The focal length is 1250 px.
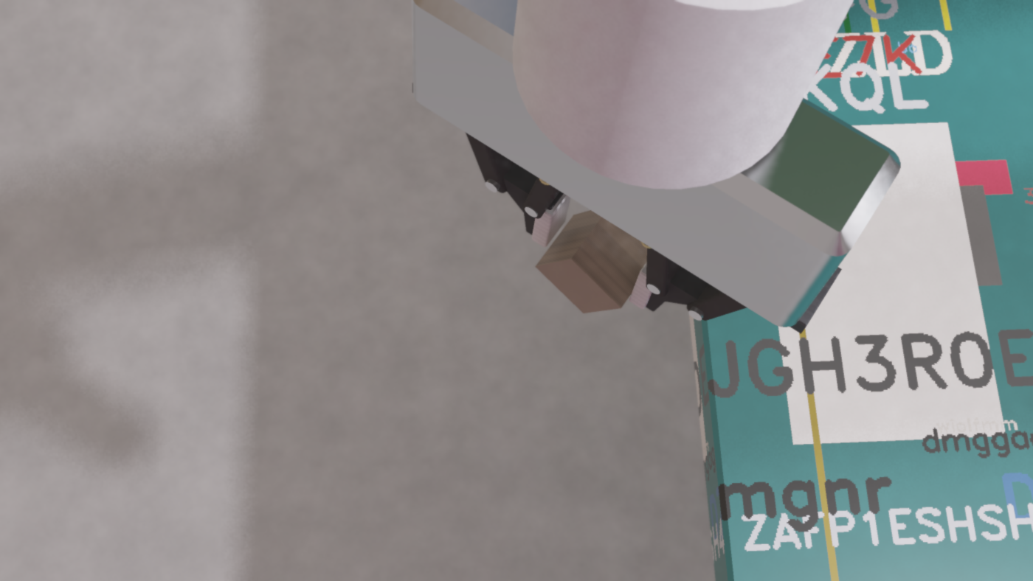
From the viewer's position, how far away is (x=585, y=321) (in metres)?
1.387

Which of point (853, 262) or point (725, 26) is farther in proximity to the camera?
point (853, 262)

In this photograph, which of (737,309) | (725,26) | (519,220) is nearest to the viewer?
(725,26)

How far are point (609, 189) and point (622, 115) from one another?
0.217 ft

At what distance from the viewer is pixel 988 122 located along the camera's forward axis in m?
0.528

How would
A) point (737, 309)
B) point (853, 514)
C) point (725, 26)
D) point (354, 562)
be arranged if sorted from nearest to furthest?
1. point (725, 26)
2. point (737, 309)
3. point (853, 514)
4. point (354, 562)

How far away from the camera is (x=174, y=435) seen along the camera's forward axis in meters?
1.335

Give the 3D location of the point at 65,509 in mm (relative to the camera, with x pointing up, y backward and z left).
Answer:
(-230, -1306, 472)

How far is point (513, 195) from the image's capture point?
1.296 ft

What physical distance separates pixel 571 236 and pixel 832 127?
12.1cm

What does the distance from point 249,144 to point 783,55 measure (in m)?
1.274

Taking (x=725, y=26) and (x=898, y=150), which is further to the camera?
(x=898, y=150)

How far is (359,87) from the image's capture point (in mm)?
1488

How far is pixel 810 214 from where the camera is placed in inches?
11.49

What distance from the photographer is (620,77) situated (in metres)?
0.252

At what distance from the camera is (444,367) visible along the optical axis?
136.6 cm

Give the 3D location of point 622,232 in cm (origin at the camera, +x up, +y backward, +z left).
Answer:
(1.9, -40.0, -3.4)

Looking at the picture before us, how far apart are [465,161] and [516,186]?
42.28 inches

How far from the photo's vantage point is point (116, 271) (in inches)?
55.14

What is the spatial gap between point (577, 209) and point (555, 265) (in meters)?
1.040

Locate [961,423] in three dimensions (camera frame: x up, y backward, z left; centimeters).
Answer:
(-5.1, -48.1, -17.2)

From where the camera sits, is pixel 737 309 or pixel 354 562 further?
pixel 354 562

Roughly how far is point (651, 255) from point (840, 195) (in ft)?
0.267
